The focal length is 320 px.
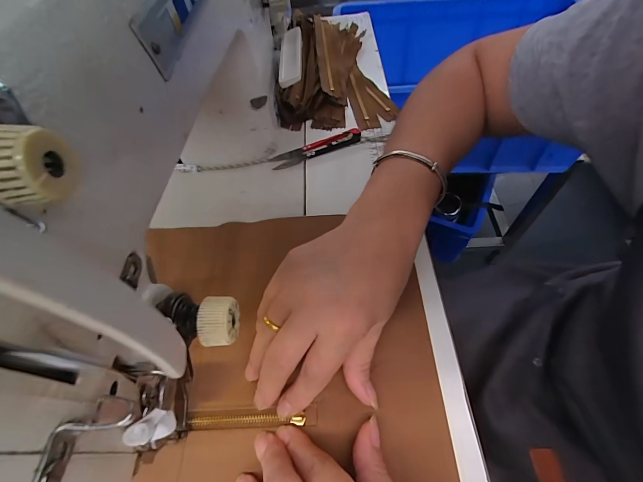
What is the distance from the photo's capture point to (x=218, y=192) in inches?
13.58

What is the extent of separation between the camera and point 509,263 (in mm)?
1003

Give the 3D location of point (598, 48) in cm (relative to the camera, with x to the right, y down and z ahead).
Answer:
(18.4, -12.8, 21.1)

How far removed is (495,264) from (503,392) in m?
0.764

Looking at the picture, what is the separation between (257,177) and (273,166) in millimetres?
24

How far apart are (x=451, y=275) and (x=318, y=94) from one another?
80.5 cm

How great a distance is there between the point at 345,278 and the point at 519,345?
28.1 cm

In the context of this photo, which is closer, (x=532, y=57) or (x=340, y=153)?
(x=532, y=57)

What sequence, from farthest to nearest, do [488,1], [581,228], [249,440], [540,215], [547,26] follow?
[581,228] > [540,215] > [488,1] > [547,26] > [249,440]

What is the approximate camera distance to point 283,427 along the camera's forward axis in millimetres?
214

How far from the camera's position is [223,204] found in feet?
1.112

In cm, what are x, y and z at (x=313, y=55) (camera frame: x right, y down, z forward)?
(-1.1, -25.9, 44.3)

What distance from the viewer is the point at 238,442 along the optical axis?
215 mm

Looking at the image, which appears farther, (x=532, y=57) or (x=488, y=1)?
(x=488, y=1)

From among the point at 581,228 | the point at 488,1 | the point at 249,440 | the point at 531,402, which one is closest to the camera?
the point at 249,440

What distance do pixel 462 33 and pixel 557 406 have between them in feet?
2.652

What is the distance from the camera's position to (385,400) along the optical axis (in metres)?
0.223

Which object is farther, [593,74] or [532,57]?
[532,57]

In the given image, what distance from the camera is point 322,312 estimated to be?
0.592 feet

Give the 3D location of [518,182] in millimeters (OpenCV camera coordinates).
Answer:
(550, -164, 888)

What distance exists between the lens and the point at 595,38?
21.3 centimetres

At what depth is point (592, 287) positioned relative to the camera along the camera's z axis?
1.162 feet

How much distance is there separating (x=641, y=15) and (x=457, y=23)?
2.217 feet
